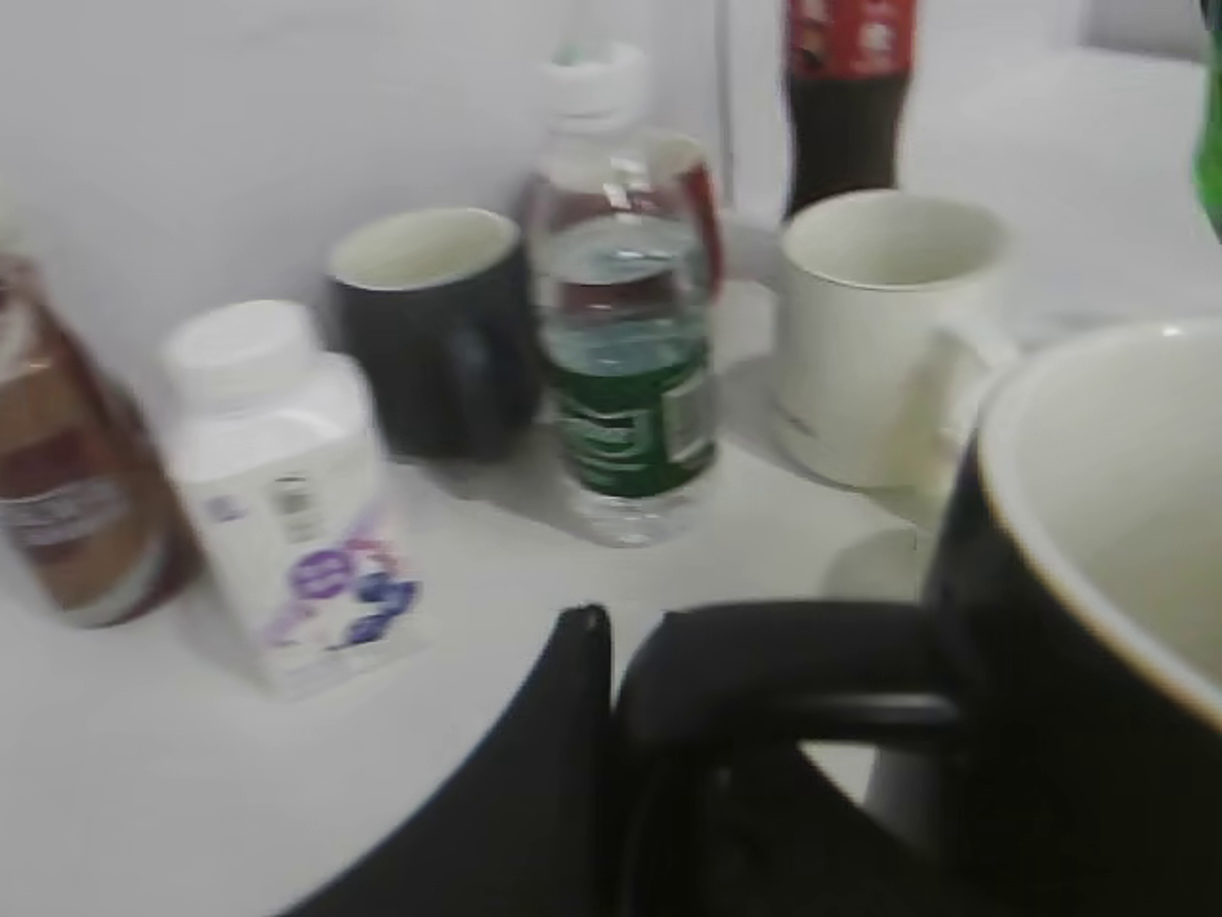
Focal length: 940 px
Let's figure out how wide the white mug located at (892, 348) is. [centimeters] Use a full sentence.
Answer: Measured across, the white mug located at (892, 348) comes to 8.5 centimeters.
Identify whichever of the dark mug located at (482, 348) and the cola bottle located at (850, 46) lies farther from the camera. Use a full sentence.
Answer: Comparing the dark mug located at (482, 348) with the cola bottle located at (850, 46), the object at greater depth is the cola bottle.
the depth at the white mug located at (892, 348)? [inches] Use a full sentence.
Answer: From the lens, the white mug located at (892, 348) is about 12.7 inches away.
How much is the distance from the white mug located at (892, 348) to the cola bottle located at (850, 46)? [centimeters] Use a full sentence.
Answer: The distance from the white mug located at (892, 348) to the cola bottle located at (850, 46) is 16.6 centimeters.
